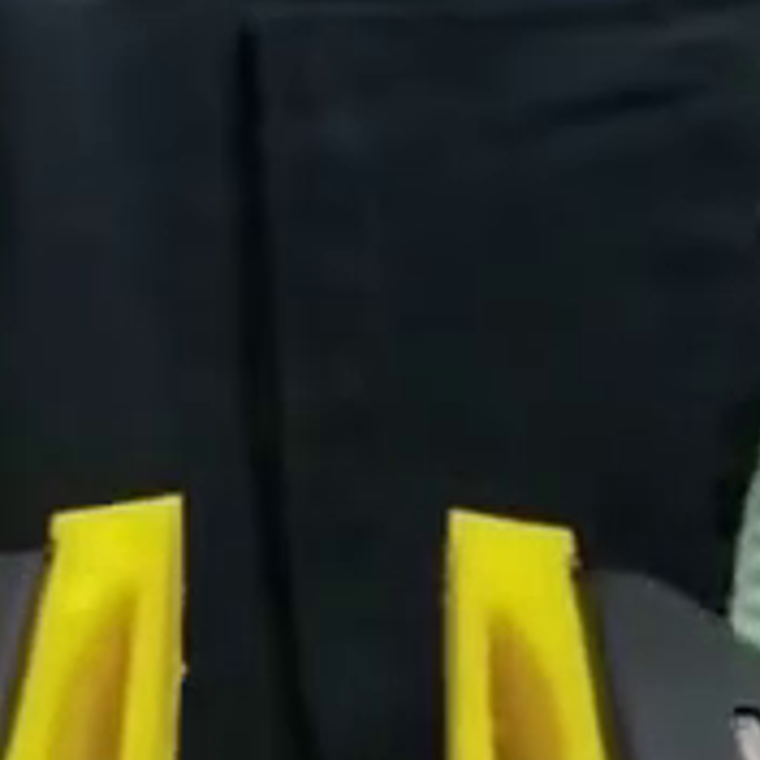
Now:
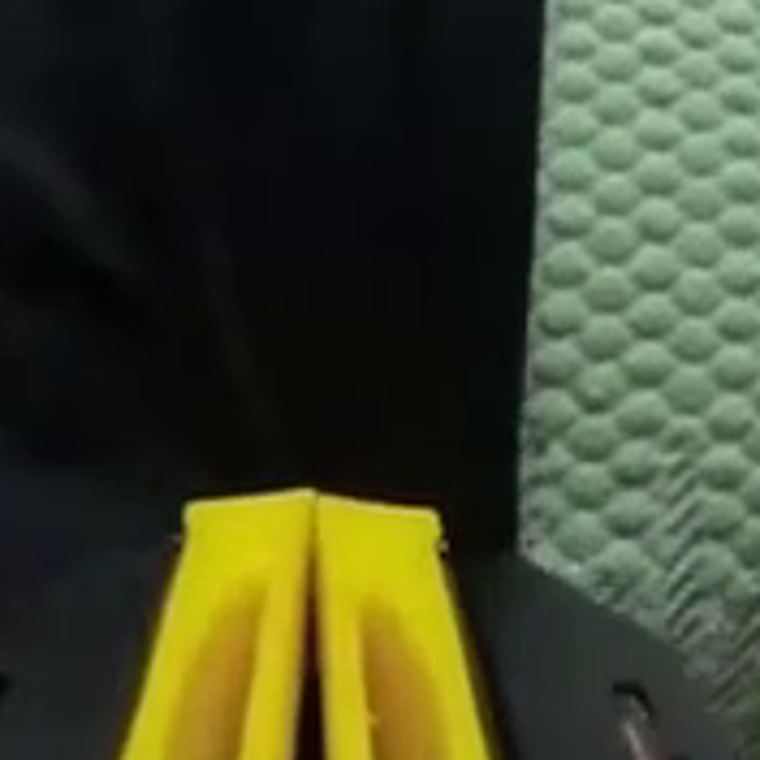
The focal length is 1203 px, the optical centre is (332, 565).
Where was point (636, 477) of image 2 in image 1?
out of view
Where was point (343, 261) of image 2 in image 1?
out of view
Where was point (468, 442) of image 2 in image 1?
out of view
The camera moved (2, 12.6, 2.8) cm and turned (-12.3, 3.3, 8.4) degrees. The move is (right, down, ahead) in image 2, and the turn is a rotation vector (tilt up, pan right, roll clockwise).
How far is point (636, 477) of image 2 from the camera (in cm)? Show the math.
Same point in image 1: out of view, so can't triangulate
Depth: about 15.6 cm
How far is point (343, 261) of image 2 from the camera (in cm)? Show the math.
Same point in image 1: out of view, so can't triangulate
Depth: about 15.2 cm
